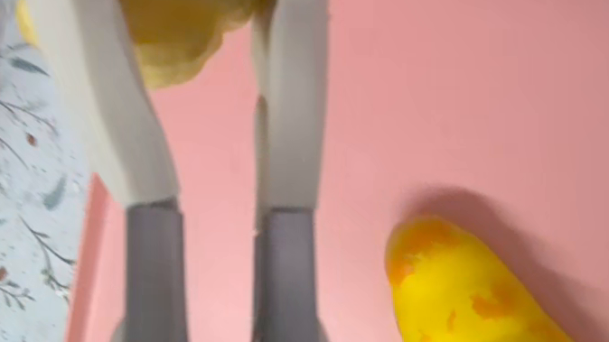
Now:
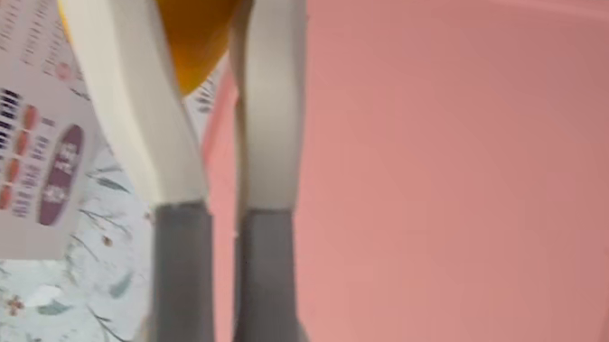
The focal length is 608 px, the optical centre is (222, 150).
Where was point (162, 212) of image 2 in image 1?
moved
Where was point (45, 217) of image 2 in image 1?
out of view
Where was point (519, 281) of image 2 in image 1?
[580, 182]
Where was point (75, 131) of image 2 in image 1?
out of view
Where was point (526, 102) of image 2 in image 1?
out of view
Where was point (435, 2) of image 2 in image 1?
out of view
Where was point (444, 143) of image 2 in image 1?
out of view
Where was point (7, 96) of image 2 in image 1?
out of view
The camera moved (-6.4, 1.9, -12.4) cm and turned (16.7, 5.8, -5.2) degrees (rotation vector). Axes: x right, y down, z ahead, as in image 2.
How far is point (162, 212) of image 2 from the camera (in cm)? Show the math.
In image 1: it moved, so can't triangulate
Depth: about 8.1 cm
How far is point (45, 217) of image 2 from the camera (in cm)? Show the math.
In image 1: out of view, so can't triangulate
Depth: about 43.2 cm
